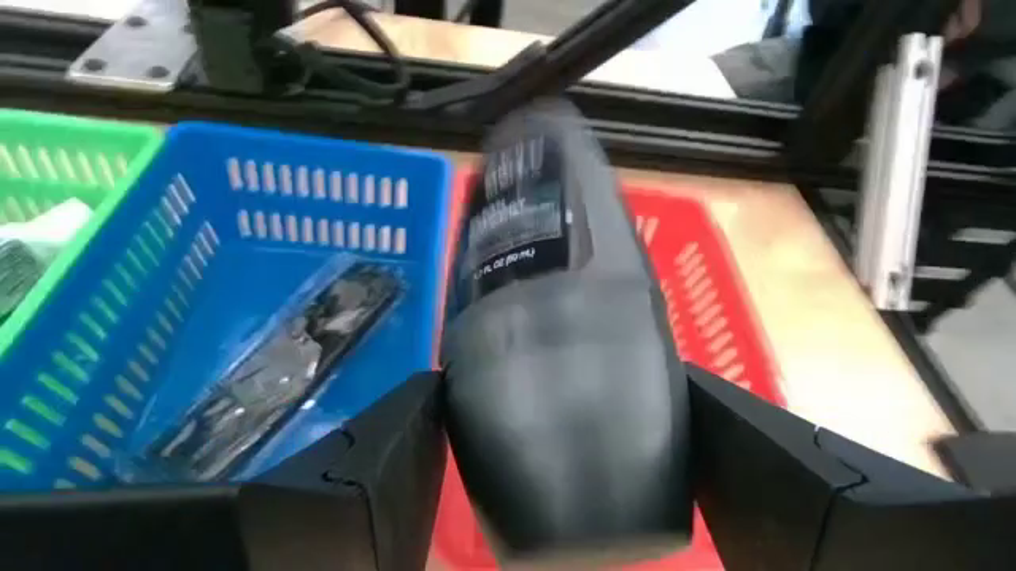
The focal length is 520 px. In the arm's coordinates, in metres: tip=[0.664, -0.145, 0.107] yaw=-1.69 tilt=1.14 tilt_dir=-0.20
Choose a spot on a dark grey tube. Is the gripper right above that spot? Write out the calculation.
Dark grey tube: pixel (546, 318)
Spot straight below the gripper: (559, 380)
Error right in the image ≈ -0.008 m
Error up in the image ≈ -0.004 m
Image right, in the arm's axes = (cos(yaw), sin(yaw)) = (cos(-1.69), sin(-1.69)) = (-0.119, -0.993)
Image up, in the arm's axes = (-sin(yaw), cos(yaw)) = (0.993, -0.119)
Move = error right · image right + error up · image up = -0.008 · (-0.119, -0.993) + (-0.004) · (0.993, -0.119) = (-0.003, 0.008) m
New position = tip + move = (0.664, -0.145) + (-0.003, 0.008) = (0.661, -0.137) m
Distance to move = √((-0.003)² + 0.008²) = 0.009 m
Lined up (within 0.02 m)? 0.009 < 0.02, so yes
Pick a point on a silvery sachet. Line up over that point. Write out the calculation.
Silvery sachet: pixel (280, 373)
Spot straight below the gripper: (559, 380)
Error right in the image ≈ -0.085 m
Error up in the image ≈ 0.050 m
Image right, in the arm's axes = (cos(yaw), sin(yaw)) = (cos(-1.69), sin(-1.69)) = (-0.119, -0.993)
Image up, in the arm's axes = (-sin(yaw), cos(yaw)) = (0.993, -0.119)
Move = error right · image right + error up · image up = -0.085 · (-0.119, -0.993) + 0.050 · (0.993, -0.119) = (0.060, 0.078) m
New position = tip + move = (0.664, -0.145) + (0.060, 0.078) = (0.724, -0.067) m
Distance to move = √(0.060² + 0.078²) = 0.098 m
Lined up before the move (within 0.02 m)? 0.098 ≥ 0.02, so no
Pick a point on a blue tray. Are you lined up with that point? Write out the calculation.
Blue tray: pixel (192, 272)
Spot straight below the gripper: (559, 380)
Error right in the image ≈ -0.131 m
Error up in the image ≈ 0.090 m
Image right, in the arm's axes = (cos(yaw), sin(yaw)) = (cos(-1.69), sin(-1.69)) = (-0.119, -0.993)
Image up, in the arm's axes = (-sin(yaw), cos(yaw)) = (0.993, -0.119)
Move = error right · image right + error up · image up = -0.131 · (-0.119, -0.993) + 0.090 · (0.993, -0.119) = (0.105, 0.119) m
New position = tip + move = (0.664, -0.145) + (0.105, 0.119) = (0.769, -0.026) m
Distance to move = √(0.105² + 0.119²) = 0.159 m
Lined up (within 0.02 m)? 0.159 ≥ 0.02, so no
